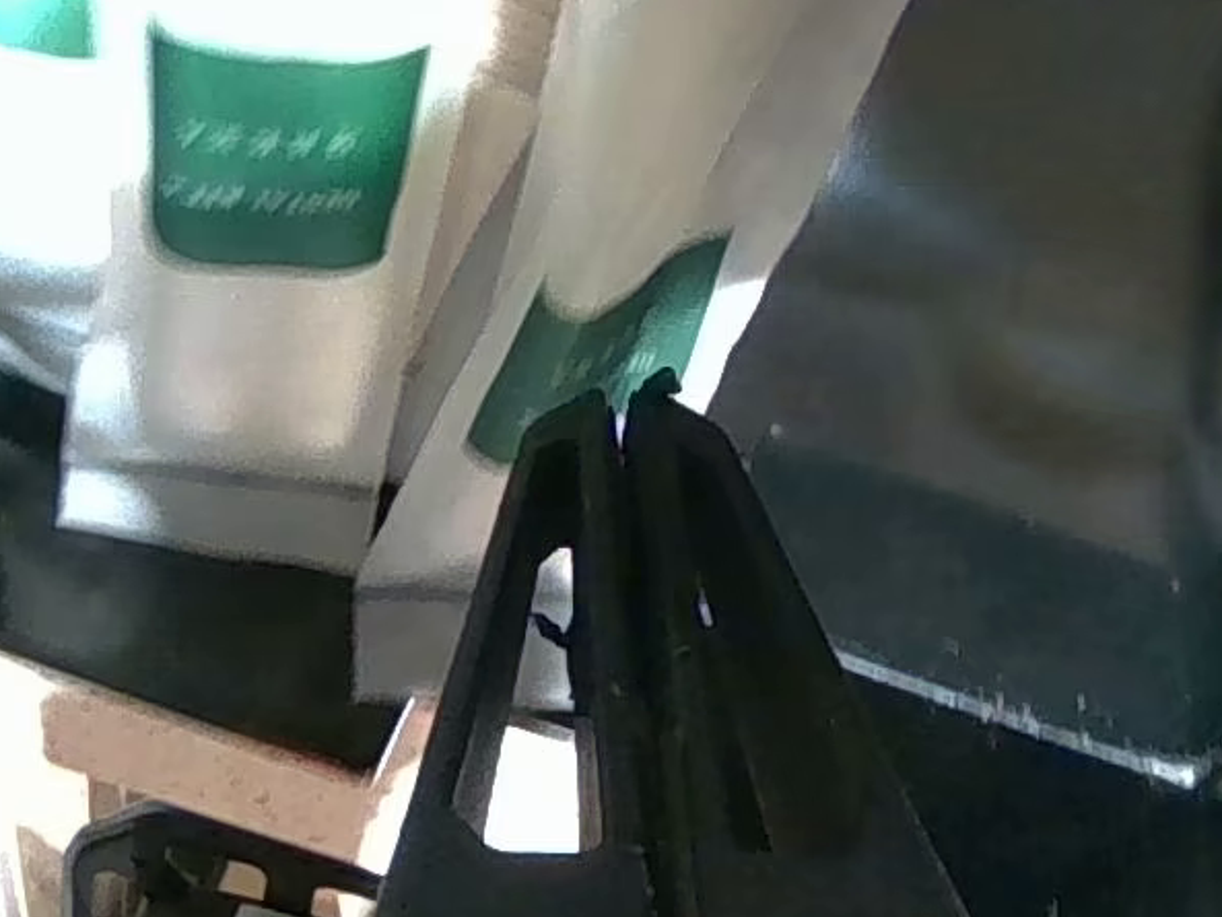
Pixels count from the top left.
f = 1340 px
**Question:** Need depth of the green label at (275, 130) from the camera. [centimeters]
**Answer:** around 12.8 centimeters

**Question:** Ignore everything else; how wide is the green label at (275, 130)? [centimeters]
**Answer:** around 2.4 centimeters

